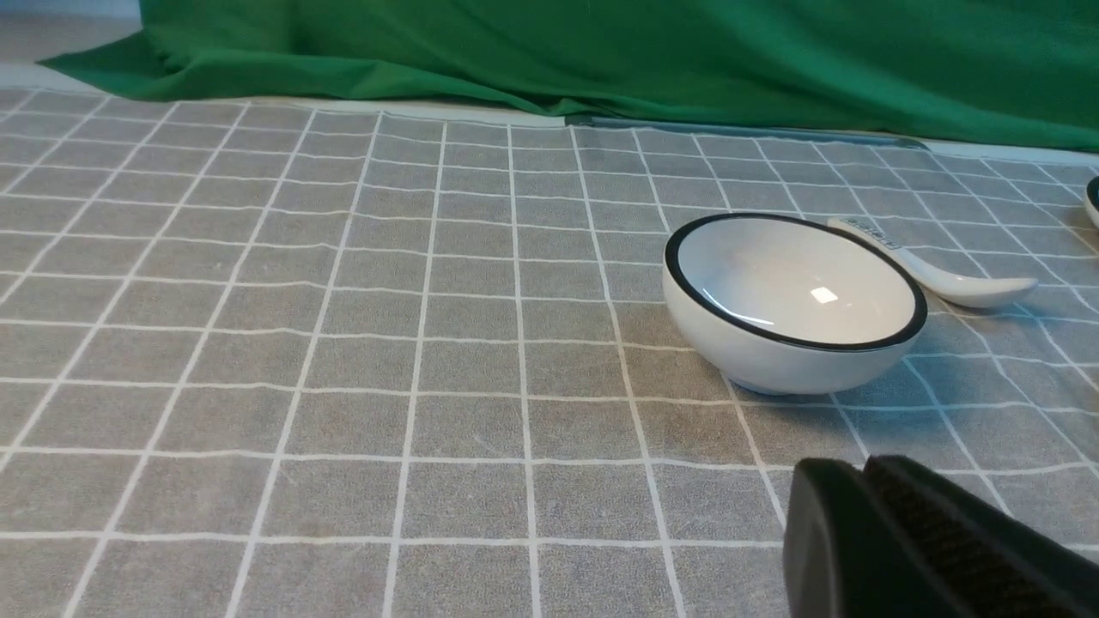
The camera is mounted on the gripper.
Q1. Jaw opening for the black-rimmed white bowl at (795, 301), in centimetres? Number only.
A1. 11.1

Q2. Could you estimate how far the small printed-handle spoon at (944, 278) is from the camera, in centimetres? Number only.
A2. 43.8

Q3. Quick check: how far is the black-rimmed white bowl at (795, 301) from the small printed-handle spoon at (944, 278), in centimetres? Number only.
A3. 12.3

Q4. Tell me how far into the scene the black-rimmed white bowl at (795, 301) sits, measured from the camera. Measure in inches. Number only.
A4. 14.7

